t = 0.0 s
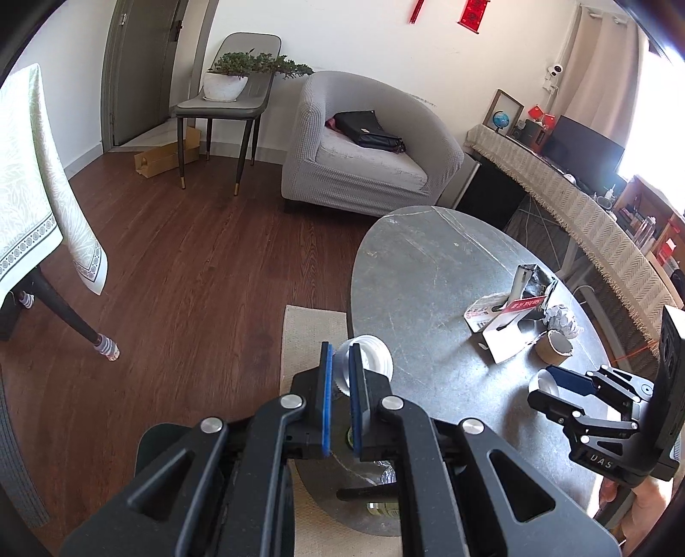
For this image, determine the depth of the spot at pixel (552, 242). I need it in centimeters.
That's 118.8 centimeters.
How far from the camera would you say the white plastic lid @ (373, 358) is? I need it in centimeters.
About 12.3 centimeters from the camera.
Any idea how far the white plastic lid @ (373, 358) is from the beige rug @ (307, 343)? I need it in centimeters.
About 64.7 centimeters apart.
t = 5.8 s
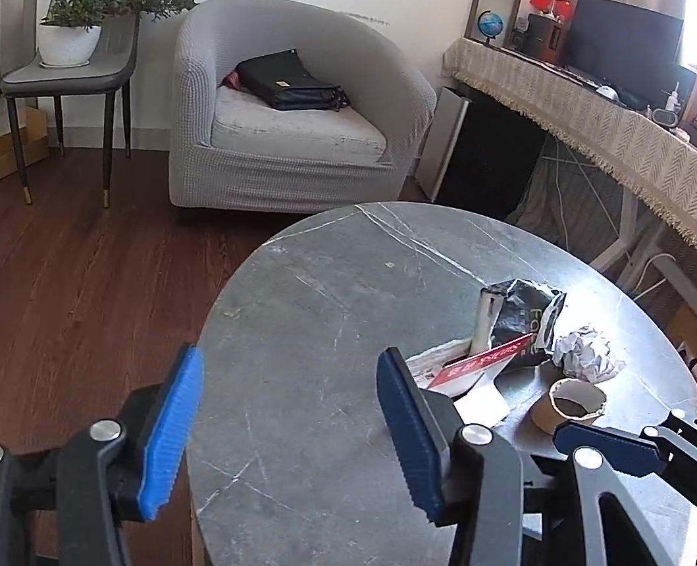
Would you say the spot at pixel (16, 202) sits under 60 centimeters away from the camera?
no
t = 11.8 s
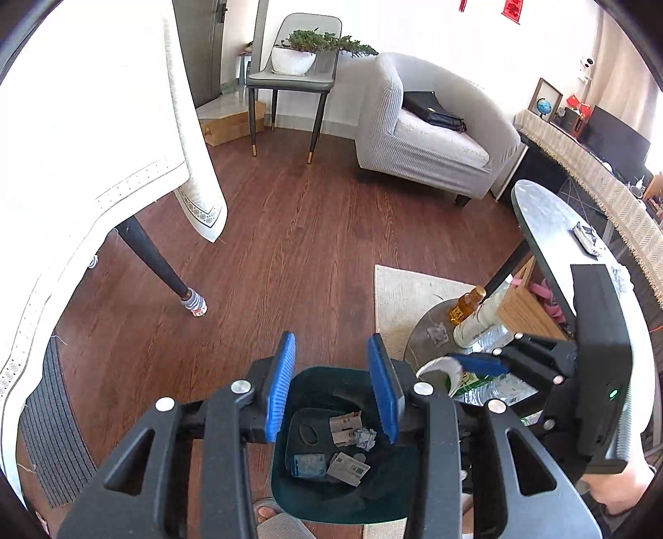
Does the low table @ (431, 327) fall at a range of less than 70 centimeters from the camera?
yes
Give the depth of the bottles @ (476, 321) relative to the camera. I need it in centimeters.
It's roughly 48.5 centimeters from the lens.
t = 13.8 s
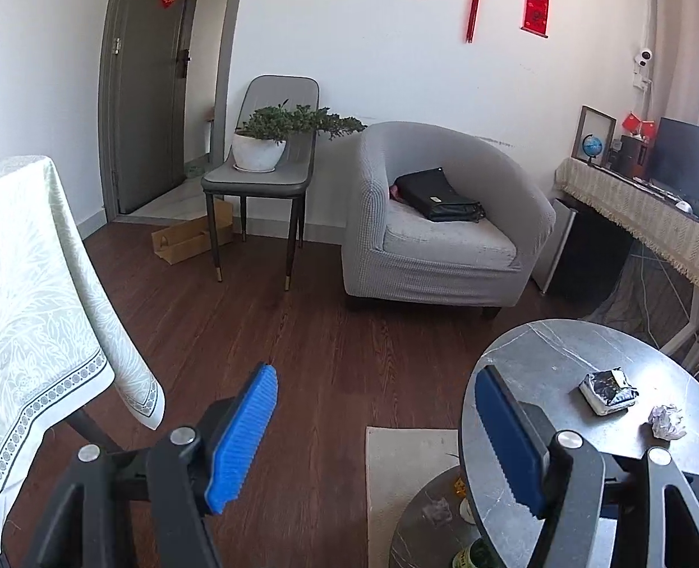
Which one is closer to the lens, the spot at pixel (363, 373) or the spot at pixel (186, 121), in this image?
That would be the spot at pixel (363, 373).
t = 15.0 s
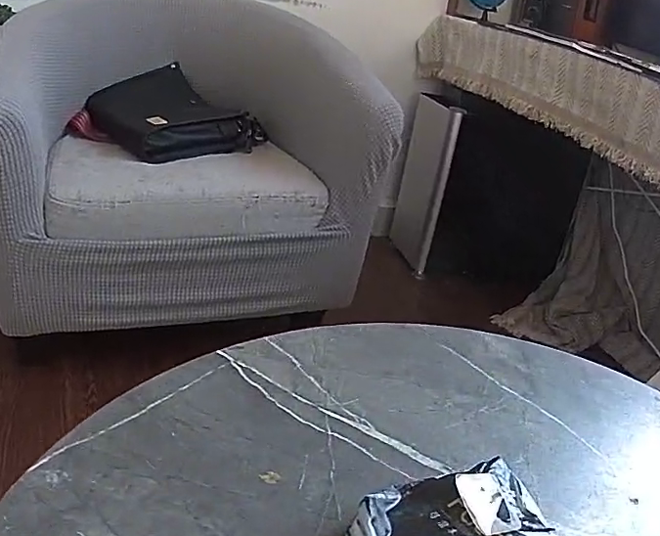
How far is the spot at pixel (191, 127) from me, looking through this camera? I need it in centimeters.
Its depth is about 109.1 centimeters.
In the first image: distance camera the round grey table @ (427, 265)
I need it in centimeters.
Looks like 25.8 centimeters.
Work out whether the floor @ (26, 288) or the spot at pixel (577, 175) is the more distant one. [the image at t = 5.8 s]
The spot at pixel (577, 175), I'd say.
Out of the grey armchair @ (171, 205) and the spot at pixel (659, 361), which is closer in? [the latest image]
The grey armchair @ (171, 205) is nearer the lens.
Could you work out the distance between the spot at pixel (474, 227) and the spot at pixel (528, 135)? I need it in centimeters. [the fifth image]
Straight line: 29.2 centimeters.
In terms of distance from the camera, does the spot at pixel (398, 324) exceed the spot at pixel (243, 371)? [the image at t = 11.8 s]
yes
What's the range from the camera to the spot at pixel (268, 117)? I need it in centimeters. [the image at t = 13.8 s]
Maybe 111.7 centimeters.
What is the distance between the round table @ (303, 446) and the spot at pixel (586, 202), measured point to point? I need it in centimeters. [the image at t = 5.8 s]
Best guess: 163.7 centimeters.
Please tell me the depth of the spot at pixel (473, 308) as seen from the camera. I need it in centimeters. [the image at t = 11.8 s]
Close to 52.8 centimeters.
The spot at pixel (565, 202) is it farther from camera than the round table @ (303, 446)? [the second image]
yes
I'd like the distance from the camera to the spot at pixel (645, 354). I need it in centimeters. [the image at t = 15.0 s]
The depth is 139.7 centimeters.
